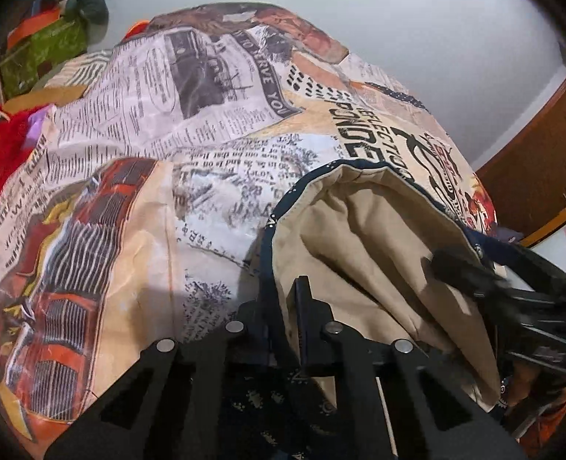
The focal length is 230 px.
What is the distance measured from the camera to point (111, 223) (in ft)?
0.421

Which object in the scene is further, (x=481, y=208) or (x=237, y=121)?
(x=481, y=208)

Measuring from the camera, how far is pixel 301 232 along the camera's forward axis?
0.416 ft

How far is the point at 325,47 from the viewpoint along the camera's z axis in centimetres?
32.3

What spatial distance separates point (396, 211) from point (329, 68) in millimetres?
331

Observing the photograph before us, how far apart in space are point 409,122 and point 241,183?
0.352 m

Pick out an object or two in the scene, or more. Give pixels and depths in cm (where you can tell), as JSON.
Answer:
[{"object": "printed bedspread", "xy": [144, 143], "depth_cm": 19.2}, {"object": "brown wooden door", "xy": [534, 158]}]

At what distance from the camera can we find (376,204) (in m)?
0.125

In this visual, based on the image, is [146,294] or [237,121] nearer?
[146,294]

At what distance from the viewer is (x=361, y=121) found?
24.6 cm

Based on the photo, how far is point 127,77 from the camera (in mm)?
186

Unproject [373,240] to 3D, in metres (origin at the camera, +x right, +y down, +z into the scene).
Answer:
(0.054, 0.006, 0.126)

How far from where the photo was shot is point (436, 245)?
119mm

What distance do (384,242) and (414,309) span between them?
0.049 meters

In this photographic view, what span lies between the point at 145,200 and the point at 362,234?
0.471ft

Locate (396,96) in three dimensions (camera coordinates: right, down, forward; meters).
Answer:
(0.229, -0.270, 0.359)

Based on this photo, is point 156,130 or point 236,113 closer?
point 156,130

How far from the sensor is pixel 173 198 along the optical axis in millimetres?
139
